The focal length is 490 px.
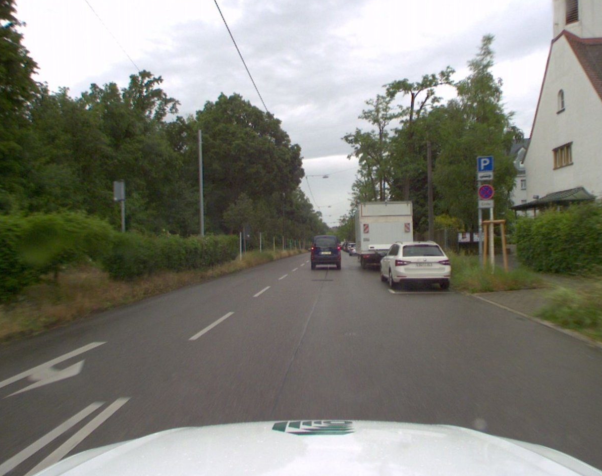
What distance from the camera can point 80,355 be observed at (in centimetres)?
703

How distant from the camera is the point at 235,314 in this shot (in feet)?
33.6

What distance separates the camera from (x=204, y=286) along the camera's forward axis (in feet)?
59.1

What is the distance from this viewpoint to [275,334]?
8.07 meters

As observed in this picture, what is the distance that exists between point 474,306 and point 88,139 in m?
21.1

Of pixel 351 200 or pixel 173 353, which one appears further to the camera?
pixel 351 200

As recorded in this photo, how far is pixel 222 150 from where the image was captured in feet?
170

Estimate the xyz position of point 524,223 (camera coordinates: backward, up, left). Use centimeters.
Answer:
(-2012, 57, -923)

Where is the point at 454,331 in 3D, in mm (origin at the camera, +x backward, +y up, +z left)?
(-7916, -1492, -2498)

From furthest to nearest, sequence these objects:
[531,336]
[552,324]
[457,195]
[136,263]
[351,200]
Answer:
[351,200], [457,195], [136,263], [552,324], [531,336]

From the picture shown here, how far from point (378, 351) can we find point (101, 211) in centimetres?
2696

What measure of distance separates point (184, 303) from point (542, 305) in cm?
843

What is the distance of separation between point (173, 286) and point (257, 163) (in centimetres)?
3607

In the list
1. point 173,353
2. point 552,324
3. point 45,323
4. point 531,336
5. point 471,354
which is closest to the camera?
point 471,354

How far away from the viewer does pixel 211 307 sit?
11.7 meters

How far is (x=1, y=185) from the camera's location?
18.1m

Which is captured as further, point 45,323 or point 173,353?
point 45,323

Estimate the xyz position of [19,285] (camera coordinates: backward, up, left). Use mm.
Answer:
(-9609, -921, 5472)

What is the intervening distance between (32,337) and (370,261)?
1913 centimetres

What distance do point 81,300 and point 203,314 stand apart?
2.92 metres

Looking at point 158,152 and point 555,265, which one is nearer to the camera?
point 555,265

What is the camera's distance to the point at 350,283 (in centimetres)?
1728

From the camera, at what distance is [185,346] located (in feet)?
23.5
